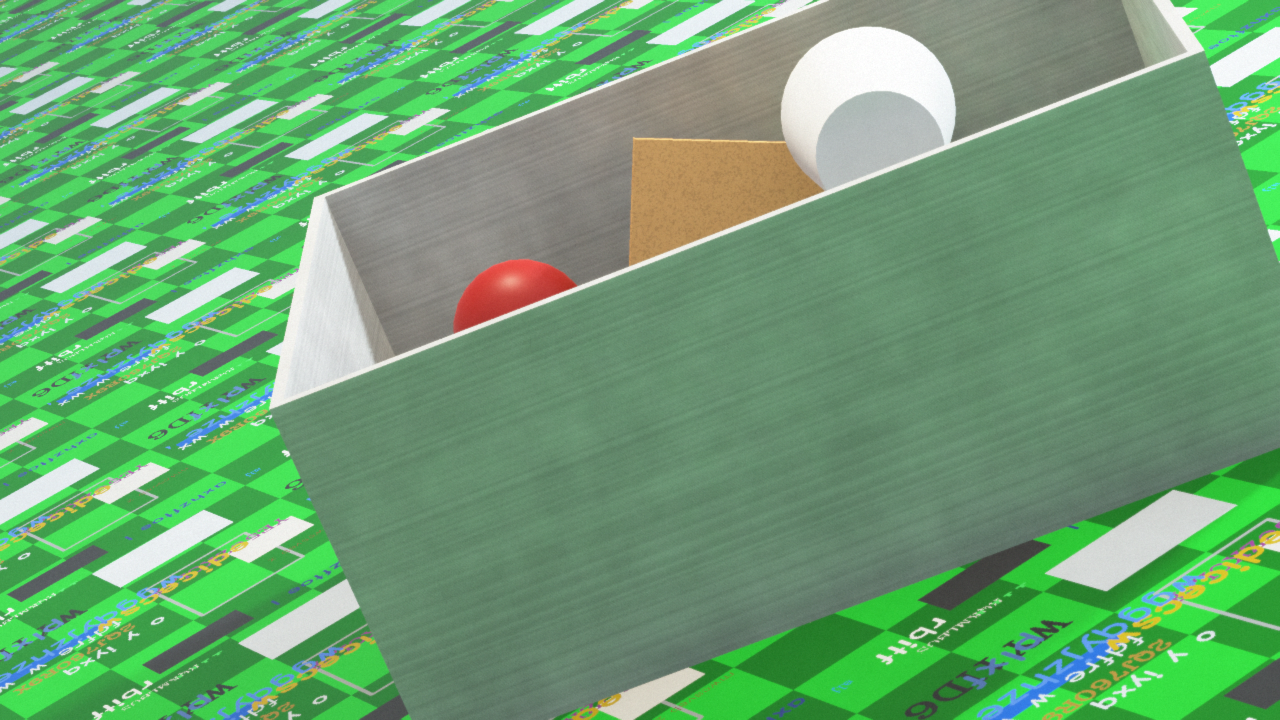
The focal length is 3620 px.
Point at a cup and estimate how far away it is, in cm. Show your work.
Position in the image: (865, 105)
Edge pixels: (783, 130), (943, 69)
Span in the image = sqrt((943 - 783)^2 + (130 - 69)^2) = 171 px
Actual span ≈ 7.3 cm
Distance from the camera = focal length * actual span / span in the image = 3620 * 7.3 / 171 = 154.5 cm
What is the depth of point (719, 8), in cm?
250.1
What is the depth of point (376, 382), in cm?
146.1
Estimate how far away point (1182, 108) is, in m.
1.432
